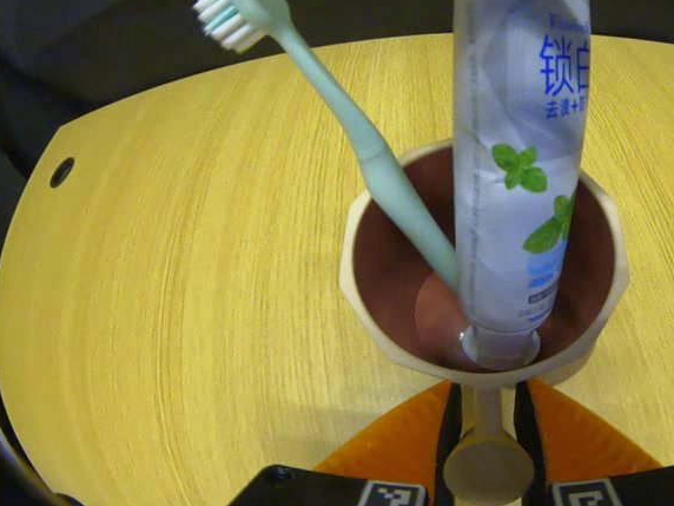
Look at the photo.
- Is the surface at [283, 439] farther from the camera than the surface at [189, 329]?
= No.
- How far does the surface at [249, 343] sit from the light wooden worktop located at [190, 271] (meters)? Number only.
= 0.088
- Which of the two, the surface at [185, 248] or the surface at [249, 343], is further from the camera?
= surface at [185, 248]
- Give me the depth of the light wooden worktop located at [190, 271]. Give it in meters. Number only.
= 0.296
